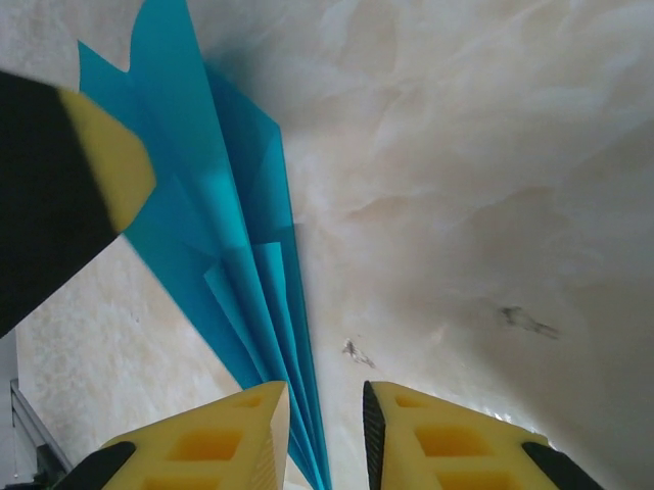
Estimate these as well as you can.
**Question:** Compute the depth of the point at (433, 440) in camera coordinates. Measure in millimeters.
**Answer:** Close to 71 mm.

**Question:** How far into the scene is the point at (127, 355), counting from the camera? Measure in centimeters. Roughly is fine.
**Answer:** 27 cm or so.

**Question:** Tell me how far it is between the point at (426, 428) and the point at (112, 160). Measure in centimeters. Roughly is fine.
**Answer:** Approximately 9 cm.

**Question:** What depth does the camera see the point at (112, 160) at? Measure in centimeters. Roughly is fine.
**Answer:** Looks like 10 cm.

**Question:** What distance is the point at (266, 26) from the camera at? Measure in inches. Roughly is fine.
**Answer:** The point at (266, 26) sits about 6 in away.

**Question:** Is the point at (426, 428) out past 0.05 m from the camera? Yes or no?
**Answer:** yes

